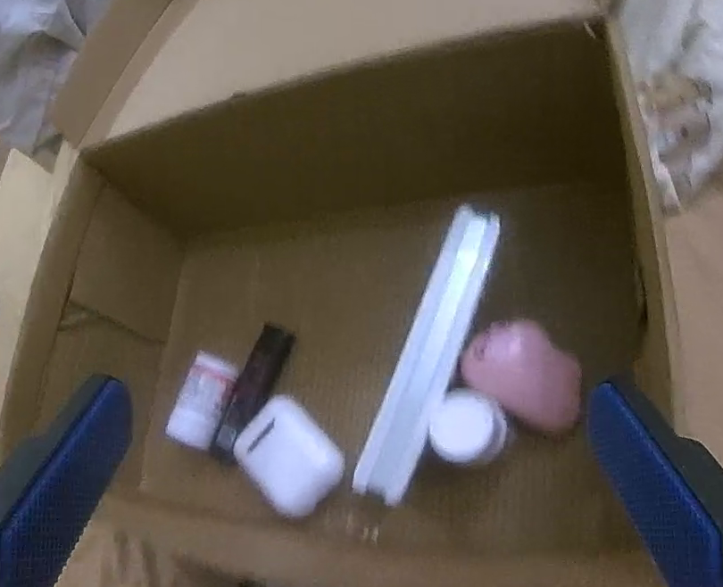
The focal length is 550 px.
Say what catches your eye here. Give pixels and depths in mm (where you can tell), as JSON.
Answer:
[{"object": "white pill bottle", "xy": [202, 397], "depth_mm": 271}, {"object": "pink case", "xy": [526, 379], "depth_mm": 205}, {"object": "black lighter", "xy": [255, 388], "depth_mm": 275}, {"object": "open cardboard box", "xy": [646, 285]}, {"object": "white earbud case", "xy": [289, 455], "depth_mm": 241}, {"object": "small white jar", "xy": [463, 428], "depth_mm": 187}]

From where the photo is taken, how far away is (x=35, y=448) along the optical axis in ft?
0.262

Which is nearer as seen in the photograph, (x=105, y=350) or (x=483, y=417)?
(x=483, y=417)

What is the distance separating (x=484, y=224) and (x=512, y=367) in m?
0.058

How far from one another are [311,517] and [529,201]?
18.4 cm

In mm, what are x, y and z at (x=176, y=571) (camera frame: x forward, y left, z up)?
(261, 100, -154)

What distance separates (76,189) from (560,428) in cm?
26.8

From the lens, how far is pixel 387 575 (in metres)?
0.153

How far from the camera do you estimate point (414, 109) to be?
0.214 m

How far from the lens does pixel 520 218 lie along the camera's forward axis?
25.4 centimetres

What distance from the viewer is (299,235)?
1.019 feet

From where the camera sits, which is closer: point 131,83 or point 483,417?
point 483,417

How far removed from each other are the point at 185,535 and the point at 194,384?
10.0cm

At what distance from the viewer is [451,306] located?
0.208 meters

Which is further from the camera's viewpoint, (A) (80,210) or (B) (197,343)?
(B) (197,343)

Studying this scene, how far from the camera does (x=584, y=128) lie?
0.209 m

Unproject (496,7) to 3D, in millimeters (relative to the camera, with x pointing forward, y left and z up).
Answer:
(177, -50, 104)

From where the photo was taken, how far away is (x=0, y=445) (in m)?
0.219
